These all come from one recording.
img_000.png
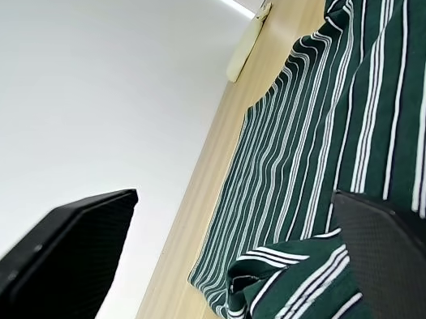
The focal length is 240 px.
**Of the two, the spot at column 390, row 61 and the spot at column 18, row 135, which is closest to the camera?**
spot at column 390, row 61

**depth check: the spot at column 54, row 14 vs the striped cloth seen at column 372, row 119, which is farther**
spot at column 54, row 14

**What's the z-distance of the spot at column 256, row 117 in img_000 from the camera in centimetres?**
40.9

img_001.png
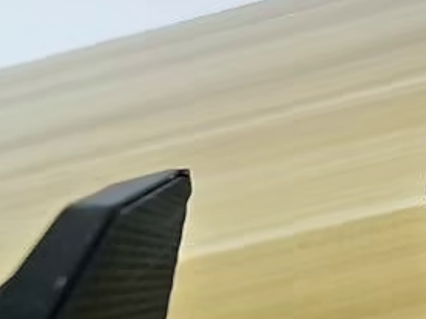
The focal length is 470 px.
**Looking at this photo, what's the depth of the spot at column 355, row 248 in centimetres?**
17.7

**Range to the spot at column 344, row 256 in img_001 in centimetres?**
17.5

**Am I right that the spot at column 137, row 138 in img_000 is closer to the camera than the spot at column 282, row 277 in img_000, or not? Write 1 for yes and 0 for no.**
0

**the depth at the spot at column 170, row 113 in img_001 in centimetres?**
36.3

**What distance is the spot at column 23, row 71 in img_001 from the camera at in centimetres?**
62.9

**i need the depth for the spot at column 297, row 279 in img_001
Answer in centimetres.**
17.4

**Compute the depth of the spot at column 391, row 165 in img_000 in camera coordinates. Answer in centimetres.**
11.9

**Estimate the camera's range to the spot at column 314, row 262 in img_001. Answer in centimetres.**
17.8

